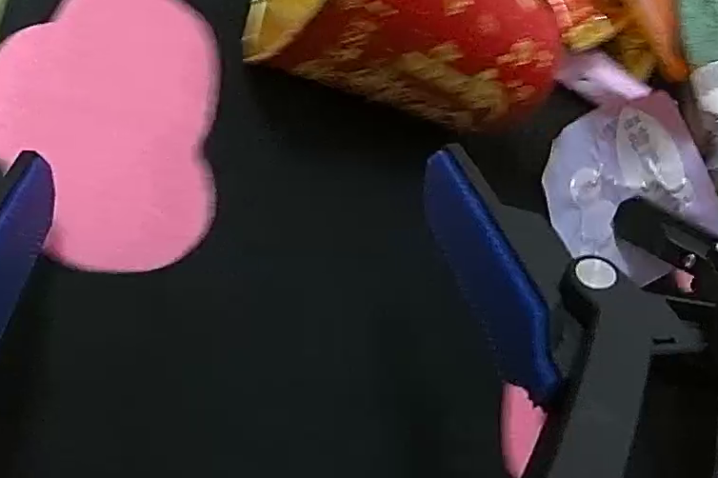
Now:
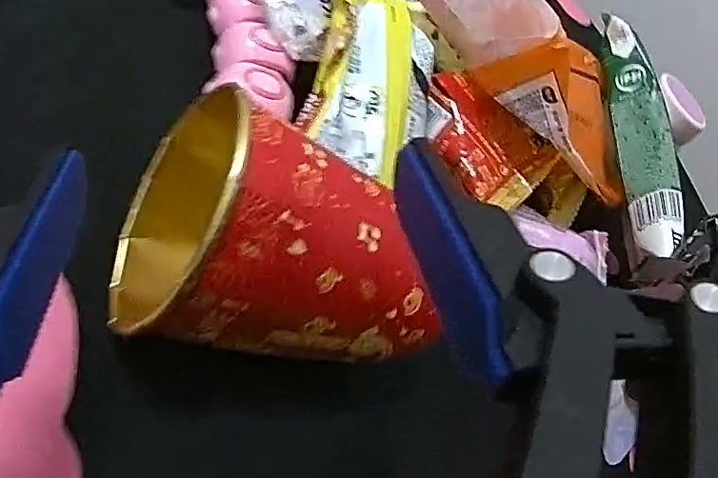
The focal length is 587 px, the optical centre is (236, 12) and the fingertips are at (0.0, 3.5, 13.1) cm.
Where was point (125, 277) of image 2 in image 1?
out of view
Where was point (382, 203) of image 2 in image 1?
out of view
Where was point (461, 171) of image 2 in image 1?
[548, 4]
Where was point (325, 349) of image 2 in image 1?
[444, 92]
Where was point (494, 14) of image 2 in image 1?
out of view
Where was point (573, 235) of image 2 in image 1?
[646, 89]
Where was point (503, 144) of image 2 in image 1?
out of view
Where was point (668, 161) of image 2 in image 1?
out of view
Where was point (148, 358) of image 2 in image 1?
[277, 100]
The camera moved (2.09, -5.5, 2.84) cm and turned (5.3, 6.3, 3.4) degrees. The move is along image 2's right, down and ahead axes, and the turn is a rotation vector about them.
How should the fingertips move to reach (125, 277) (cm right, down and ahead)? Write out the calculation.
Same point in image 1: out of view, so can't triangulate
Depth by eye ≈ 15.4 cm
Right of the camera ≈ -3.2 cm
Down from the camera ≈ 7.6 cm
Offset = (right, down, depth) − fingertips = (-3.2, 7.6, 15.4) − (0.0, 3.5, 13.1) = (-3.2, 4.1, 2.3) cm
If I closed now, would that point be between the fingertips? no
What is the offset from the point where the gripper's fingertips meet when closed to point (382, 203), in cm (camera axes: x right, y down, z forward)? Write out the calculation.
Same point in image 1: out of view, so can't triangulate
Depth by eye ≈ 14.6 cm
Right of the camera ≈ 3.9 cm
Down from the camera ≈ 5.1 cm
Offset = (right, down, depth) − fingertips = (3.9, 5.1, 14.6) − (0.0, 3.5, 13.1) = (3.9, 1.6, 1.5) cm
If I closed now, would that point be between the fingertips? no
